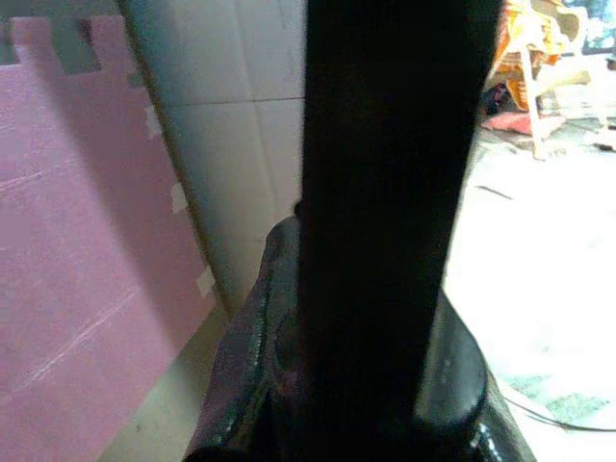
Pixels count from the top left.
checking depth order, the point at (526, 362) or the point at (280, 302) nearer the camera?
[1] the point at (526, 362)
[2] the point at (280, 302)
[2] the point at (280, 302)
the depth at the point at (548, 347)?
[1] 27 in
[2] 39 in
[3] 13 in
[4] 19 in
[2] 39 in
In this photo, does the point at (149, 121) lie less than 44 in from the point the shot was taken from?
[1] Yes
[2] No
[1] Yes
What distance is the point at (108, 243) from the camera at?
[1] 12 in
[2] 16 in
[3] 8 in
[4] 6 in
[2] 16 in
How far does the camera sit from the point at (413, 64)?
2 in
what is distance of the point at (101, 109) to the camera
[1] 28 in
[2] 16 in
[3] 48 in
[2] 16 in
